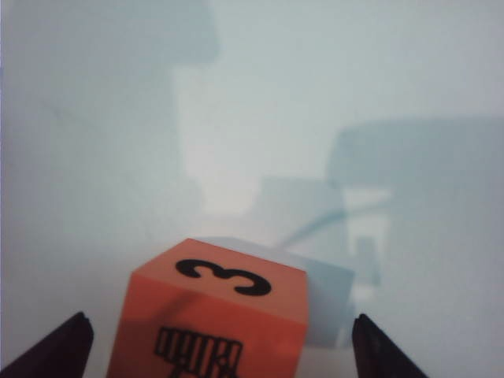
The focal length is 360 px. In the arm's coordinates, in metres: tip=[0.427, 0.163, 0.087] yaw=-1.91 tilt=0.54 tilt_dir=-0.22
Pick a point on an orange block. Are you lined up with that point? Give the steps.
Orange block: pixel (213, 316)
Going straight down, the gripper lands at: (223, 327)
Offset right in the picture: about -0.003 m
Offset up in the picture: about 0.003 m
Picture right, in the arm's axes = (cos(yaw), sin(yaw)) = (cos(-1.91), sin(-1.91)) = (-0.333, -0.943)
Picture up, in the arm's axes = (-sin(yaw), cos(yaw)) = (0.943, -0.333)
Move = offset right * picture right + offset up * picture up = -0.003 * (-0.333, -0.943) + 0.003 * (0.943, -0.333) = (0.004, 0.002) m
Goal = tip + move = (0.427, 0.163) + (0.004, 0.002) = (0.431, 0.165) m
Length of the move = sqrt(0.004^2 + 0.002^2) = 0.004 m
Lined up (within 0.02 m)? 0.004 < 0.02, so yes
